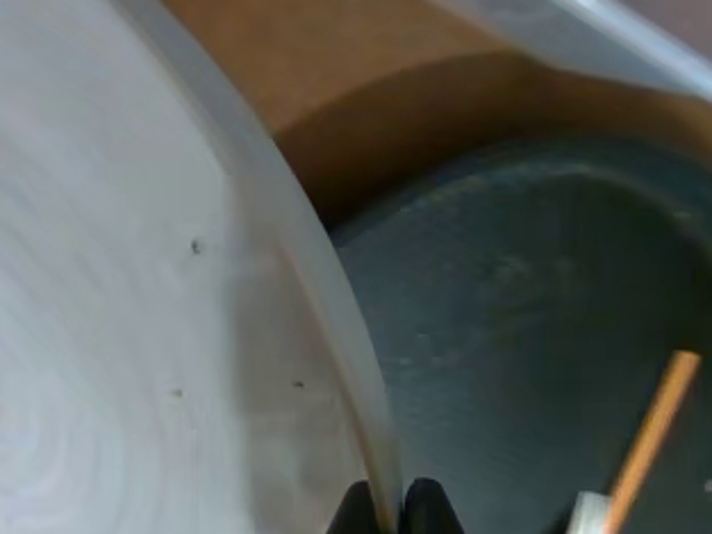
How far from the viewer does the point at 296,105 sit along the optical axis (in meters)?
0.237

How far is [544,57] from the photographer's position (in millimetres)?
273

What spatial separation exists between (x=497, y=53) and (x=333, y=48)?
6.5 cm

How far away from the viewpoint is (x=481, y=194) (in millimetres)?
270

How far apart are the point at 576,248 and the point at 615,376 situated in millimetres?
74

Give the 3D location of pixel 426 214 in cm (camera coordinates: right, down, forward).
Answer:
(2.5, -1.8, 26.0)

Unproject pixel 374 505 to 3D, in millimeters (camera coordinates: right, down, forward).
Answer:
(2, 27, 85)

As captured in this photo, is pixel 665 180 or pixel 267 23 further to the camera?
pixel 665 180

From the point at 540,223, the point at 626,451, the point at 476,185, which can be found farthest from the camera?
the point at 626,451

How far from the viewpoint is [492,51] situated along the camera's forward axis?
26.4 cm

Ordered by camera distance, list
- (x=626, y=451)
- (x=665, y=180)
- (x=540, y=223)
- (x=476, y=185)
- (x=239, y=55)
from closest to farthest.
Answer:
(x=239, y=55) < (x=476, y=185) < (x=540, y=223) < (x=665, y=180) < (x=626, y=451)

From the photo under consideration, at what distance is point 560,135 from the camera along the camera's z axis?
27.7 cm

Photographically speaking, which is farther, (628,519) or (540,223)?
(628,519)

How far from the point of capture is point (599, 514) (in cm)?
35.0

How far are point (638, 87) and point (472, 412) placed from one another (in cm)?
15.2

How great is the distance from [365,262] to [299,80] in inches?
2.51

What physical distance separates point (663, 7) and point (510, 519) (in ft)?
0.742

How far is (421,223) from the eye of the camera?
0.260 meters

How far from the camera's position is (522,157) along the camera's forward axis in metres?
0.269

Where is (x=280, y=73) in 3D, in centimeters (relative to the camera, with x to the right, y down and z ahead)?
(-2.3, -6.0, 23.2)

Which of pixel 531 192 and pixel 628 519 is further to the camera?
pixel 628 519

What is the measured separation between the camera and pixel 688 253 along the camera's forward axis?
33.9 cm

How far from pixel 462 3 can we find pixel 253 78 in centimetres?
7.9
